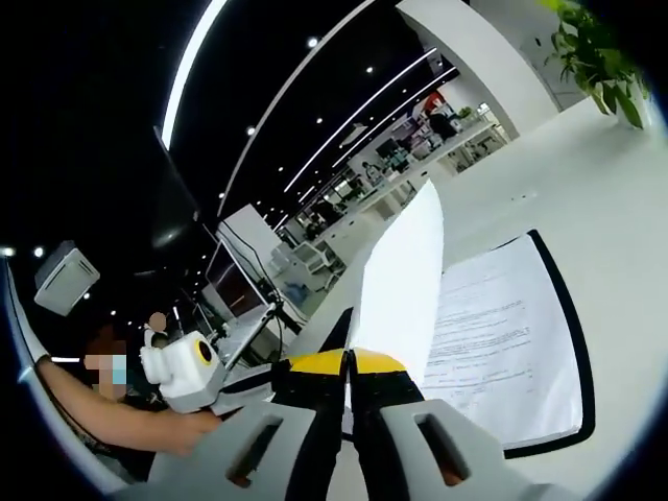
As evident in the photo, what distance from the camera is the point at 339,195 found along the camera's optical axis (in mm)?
5308

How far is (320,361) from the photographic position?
0.10 m

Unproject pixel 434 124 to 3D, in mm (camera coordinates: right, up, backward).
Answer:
(1856, 2643, -3619)

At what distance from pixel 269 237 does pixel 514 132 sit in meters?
4.82

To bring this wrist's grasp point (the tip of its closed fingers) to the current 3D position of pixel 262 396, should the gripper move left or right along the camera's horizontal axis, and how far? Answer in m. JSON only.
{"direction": "left", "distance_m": 0.079}

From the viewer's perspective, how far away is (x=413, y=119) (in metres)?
4.17

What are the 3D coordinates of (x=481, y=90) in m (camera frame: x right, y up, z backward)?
(1.662, 1.978, -1.676)

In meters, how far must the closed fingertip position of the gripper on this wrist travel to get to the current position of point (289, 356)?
0.52

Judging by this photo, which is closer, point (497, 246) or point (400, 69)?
point (497, 246)

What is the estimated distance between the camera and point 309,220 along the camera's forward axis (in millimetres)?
5196

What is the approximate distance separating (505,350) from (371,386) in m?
0.18

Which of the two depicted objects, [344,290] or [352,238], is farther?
[352,238]

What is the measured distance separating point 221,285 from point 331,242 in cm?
238.7

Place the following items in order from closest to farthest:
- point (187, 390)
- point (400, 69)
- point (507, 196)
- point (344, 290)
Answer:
point (187, 390) < point (507, 196) < point (344, 290) < point (400, 69)

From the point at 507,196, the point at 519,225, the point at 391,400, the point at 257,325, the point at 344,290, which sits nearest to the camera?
the point at 391,400

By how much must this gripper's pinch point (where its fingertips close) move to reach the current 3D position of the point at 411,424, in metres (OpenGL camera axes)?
(0.017, 0.010, 0.076)

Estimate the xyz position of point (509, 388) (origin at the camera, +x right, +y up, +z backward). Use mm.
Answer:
(147, -118, -125)

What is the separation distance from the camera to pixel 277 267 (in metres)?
4.16

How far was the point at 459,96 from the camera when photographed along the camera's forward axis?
4.27m

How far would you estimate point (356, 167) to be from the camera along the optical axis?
215.01 inches

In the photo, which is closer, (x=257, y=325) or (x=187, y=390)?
(x=187, y=390)

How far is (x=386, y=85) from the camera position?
12.449 feet

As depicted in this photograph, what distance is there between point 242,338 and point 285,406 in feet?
1.92

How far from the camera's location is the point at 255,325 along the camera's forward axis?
562 mm

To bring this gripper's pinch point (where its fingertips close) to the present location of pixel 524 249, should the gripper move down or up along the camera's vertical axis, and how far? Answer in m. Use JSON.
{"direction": "up", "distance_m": 0.070}

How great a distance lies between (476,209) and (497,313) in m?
0.38

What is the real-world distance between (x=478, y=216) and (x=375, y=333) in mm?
465
